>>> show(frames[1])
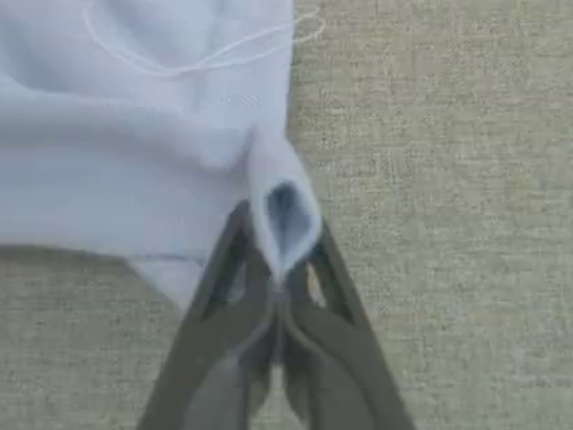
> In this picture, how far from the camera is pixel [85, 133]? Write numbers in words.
fifteen centimetres
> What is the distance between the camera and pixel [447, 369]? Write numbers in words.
fifteen centimetres
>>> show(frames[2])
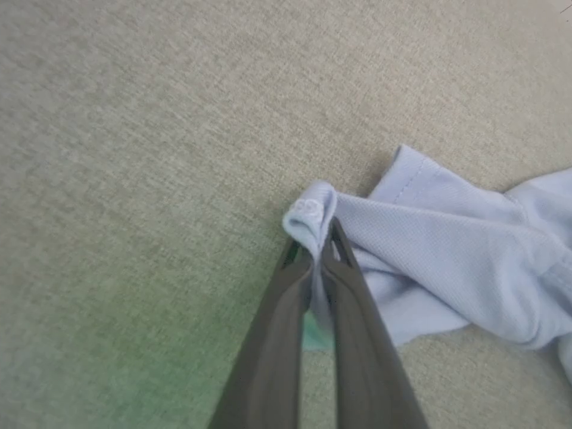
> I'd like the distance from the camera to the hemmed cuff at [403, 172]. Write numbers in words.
eleven centimetres
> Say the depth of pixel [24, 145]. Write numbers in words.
eight centimetres
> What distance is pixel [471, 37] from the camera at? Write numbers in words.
fifteen centimetres
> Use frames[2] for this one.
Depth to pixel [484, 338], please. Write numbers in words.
twelve centimetres
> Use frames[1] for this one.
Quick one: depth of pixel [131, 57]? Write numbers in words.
seventeen centimetres
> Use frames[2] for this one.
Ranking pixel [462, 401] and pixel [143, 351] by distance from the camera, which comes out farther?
pixel [462, 401]
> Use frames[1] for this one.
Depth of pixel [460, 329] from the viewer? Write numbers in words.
fifteen centimetres
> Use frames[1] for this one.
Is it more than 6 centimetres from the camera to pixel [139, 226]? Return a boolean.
true
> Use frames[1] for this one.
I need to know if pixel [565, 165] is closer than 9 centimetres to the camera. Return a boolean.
false
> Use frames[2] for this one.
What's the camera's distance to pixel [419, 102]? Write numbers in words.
thirteen centimetres
